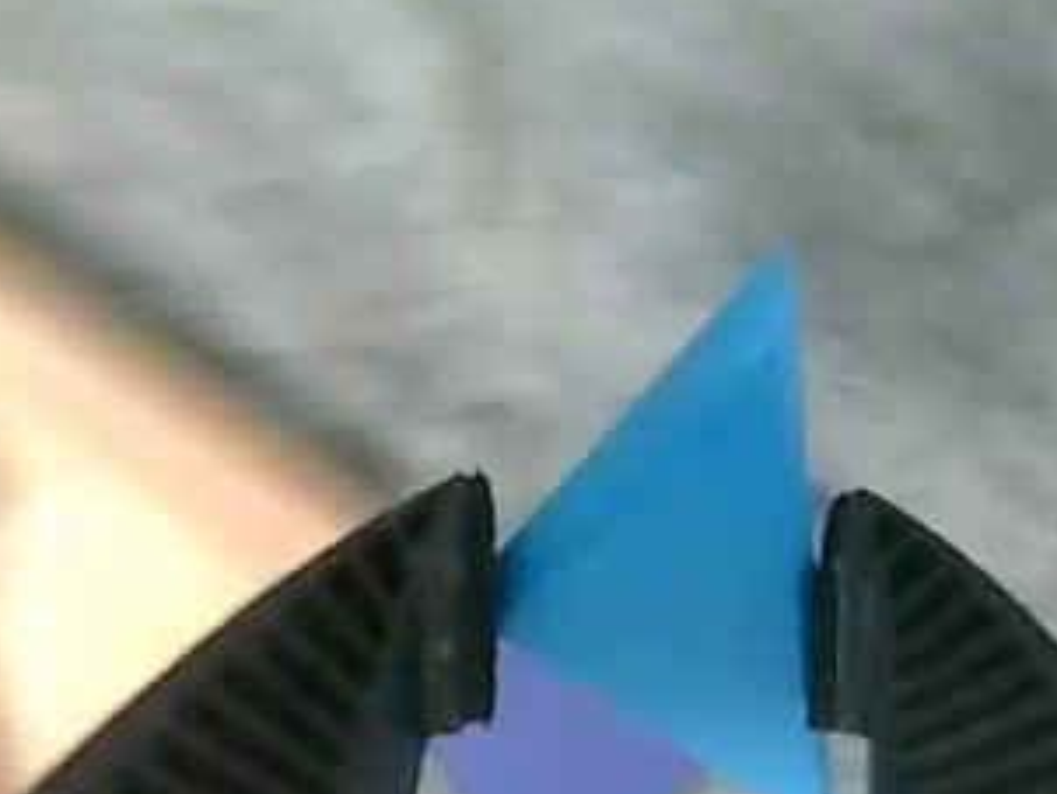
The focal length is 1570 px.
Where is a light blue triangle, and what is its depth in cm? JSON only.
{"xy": [666, 540], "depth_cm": 12.0}
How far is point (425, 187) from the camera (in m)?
0.153
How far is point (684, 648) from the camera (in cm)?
12.4
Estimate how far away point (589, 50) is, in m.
0.149
